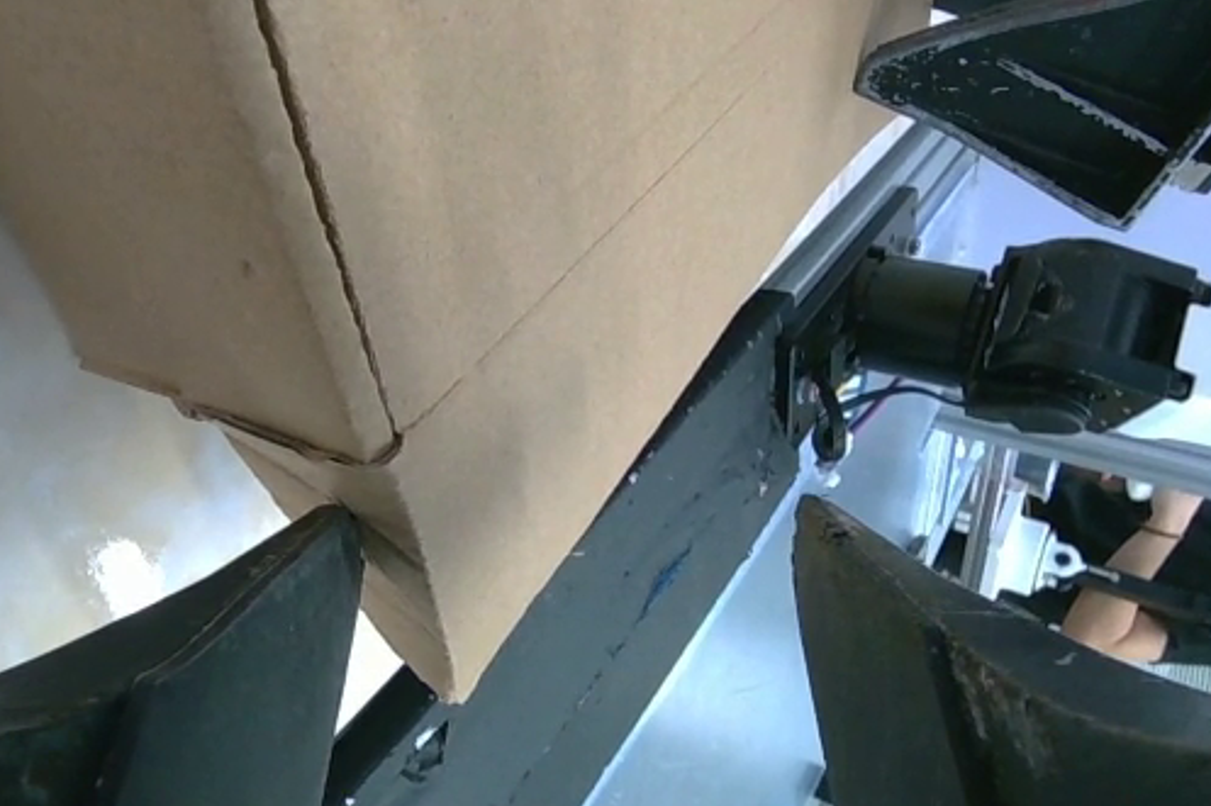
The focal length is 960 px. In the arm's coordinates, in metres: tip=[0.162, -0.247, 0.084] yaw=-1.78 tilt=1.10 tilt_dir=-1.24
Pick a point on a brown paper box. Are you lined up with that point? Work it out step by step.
Brown paper box: pixel (508, 59)
Going straight down, the gripper lands at: (514, 505)
Gap right in the image ≈ -0.006 m
Gap up in the image ≈ 0.068 m
Image right, in the arm's axes = (cos(yaw), sin(yaw)) = (cos(-1.78), sin(-1.78)) = (-0.208, -0.978)
Image up, in the arm's axes = (-sin(yaw), cos(yaw)) = (0.978, -0.208)
Move = gap right · image right + gap up · image up = -0.006 · (-0.208, -0.978) + 0.068 · (0.978, -0.208) = (0.068, -0.008) m
Goal = tip + move = (0.162, -0.247) + (0.068, -0.008) = (0.230, -0.255) m
Distance to move = √(0.068² + (-0.008)²) = 0.068 m
Lined up (within 0.02 m)? 0.068 ≥ 0.02, so no
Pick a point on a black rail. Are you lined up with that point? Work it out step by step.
Black rail: pixel (615, 631)
Going straight down, the gripper lands at: (514, 505)
Gap right in the image ≈ 0.145 m
Gap up in the image ≈ -0.140 m
Image right, in the arm's axes = (cos(yaw), sin(yaw)) = (cos(-1.78), sin(-1.78)) = (-0.208, -0.978)
Image up, in the arm's axes = (-sin(yaw), cos(yaw)) = (0.978, -0.208)
Move = gap right · image right + gap up · image up = 0.145 · (-0.208, -0.978) + (-0.140) · (0.978, -0.208) = (-0.167, -0.113) m
Goal = tip + move = (0.162, -0.247) + (-0.167, -0.113) = (-0.005, -0.360) m
Distance to move = √((-0.167)² + (-0.113)²) = 0.202 m
Lined up (within 0.02 m)? 0.202 ≥ 0.02, so no
